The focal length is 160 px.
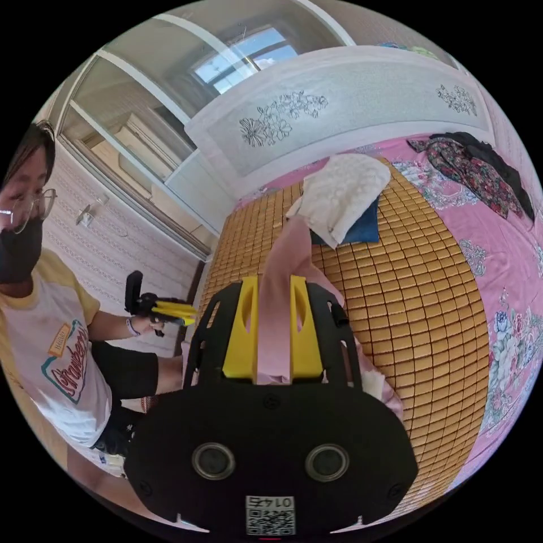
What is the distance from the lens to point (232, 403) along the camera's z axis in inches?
1.67

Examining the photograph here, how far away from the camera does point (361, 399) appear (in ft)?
0.135

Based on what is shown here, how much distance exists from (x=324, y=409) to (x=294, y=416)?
1.1 cm

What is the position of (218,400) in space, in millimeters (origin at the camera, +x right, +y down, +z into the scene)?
(-19, 43, 43)

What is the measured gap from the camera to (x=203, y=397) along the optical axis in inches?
1.70

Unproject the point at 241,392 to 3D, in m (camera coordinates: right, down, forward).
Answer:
(-0.011, 0.041, 0.046)

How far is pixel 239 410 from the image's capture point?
4.0 centimetres

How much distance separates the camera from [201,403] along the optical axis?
0.041 m

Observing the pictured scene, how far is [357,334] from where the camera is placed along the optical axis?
0.282 meters

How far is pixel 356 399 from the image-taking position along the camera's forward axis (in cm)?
4.2

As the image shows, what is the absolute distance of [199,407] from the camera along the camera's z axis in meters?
0.040

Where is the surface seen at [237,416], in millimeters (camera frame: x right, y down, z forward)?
(-11, 46, 39)

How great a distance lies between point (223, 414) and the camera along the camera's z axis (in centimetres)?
3.9
